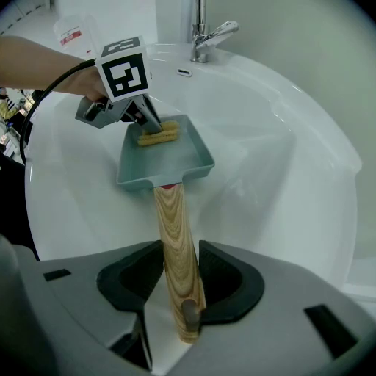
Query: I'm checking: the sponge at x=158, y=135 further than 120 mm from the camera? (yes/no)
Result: Yes
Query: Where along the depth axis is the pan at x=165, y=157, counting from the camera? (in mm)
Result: The depth is 233 mm.
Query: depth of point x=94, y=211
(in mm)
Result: Roughly 177 mm from the viewpoint.
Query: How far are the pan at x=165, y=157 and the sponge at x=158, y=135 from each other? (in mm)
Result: roughly 63 mm
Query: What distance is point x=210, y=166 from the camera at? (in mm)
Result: Its depth is about 173 mm.
